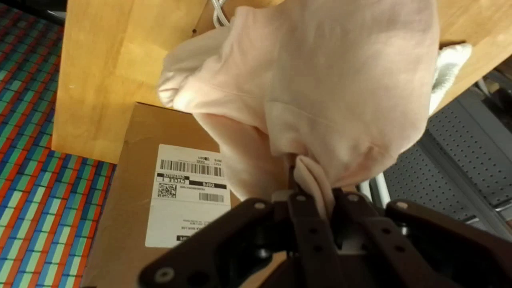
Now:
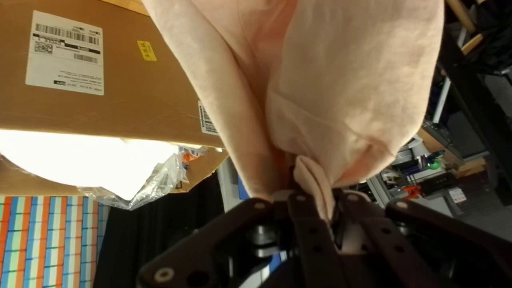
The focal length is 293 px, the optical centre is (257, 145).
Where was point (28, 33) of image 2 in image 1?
[152, 174]
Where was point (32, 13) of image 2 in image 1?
[158, 147]
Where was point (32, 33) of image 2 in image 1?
[156, 173]
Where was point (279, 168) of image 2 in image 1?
moved
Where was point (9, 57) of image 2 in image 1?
[131, 209]
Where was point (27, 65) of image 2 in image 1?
[149, 218]
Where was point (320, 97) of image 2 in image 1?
moved
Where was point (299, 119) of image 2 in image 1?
moved
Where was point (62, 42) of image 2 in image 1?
[187, 180]
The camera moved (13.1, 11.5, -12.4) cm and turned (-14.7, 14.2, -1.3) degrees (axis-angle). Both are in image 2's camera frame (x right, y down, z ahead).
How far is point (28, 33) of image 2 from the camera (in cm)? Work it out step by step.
Match in image 1: (152, 174)
Lens distortion: small
With the camera's turn undone = (152, 174) rotated by (14.7, -14.2, 1.3) degrees = (58, 93)
Shift in y = 93 - 33 = 60 px
Pixels from centre = 93 - 145 = -52 px
Depth = (focal length * move down - pixels from centre * move ahead) / shift = (293 * 11.5 - (-52) * (-12.4)) / 60 = (3369.5 - 644.8) / 60 = 2724.7 / 60 = 45.4 cm
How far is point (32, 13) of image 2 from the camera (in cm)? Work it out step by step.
Match in image 1: (158, 147)
Lens distortion: small
With the camera's turn undone = (158, 147) rotated by (14.7, -14.2, 1.3) degrees = (63, 61)
Shift in y = 61 - 13 = 48 px
Pixels from centre = 61 - 145 = -84 px
Depth = (focal length * move down - pixels from centre * move ahead) / shift = (293 * 11.5 - (-84) * (-12.4)) / 48 = (3369.5 - 1041.6) / 48 = 2327.9 / 48 = 48.5 cm
